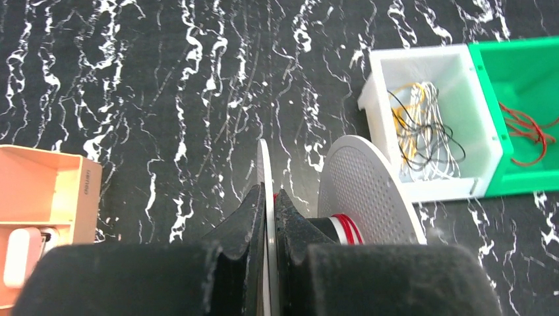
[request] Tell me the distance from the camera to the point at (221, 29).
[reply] Approximately 0.450m.
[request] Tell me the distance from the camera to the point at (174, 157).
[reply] Approximately 0.389m.
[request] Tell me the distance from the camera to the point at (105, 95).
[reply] Approximately 0.419m.
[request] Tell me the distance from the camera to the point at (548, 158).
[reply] Approximately 0.360m.
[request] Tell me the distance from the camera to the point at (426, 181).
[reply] Approximately 0.327m.
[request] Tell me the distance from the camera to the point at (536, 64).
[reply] Approximately 0.362m.
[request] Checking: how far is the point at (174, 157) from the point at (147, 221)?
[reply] About 0.090m.
